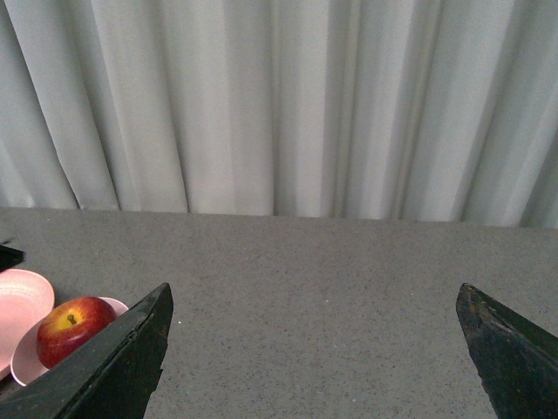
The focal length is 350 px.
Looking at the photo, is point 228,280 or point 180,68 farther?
point 180,68

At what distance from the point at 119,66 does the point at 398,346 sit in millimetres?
573

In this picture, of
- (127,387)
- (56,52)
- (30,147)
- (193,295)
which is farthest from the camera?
(30,147)

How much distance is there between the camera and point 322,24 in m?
0.519

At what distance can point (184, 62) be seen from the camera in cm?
56.4

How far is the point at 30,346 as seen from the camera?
0.388 m

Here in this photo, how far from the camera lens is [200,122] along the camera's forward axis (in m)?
0.612

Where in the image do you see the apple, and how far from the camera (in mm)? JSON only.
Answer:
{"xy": [71, 328], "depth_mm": 349}

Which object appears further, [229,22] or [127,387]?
[229,22]

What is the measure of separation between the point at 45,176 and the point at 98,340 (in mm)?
744

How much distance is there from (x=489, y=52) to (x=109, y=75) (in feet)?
1.955

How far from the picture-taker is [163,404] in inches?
14.38

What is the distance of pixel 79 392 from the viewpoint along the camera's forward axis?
61 mm

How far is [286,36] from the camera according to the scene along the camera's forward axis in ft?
1.820

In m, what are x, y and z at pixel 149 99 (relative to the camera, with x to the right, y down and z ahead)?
(-0.217, -0.190, 0.576)

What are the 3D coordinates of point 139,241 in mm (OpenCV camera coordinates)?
(-253, 50, 624)

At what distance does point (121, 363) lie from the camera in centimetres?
7.3

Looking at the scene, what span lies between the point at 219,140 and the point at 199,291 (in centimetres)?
26.7
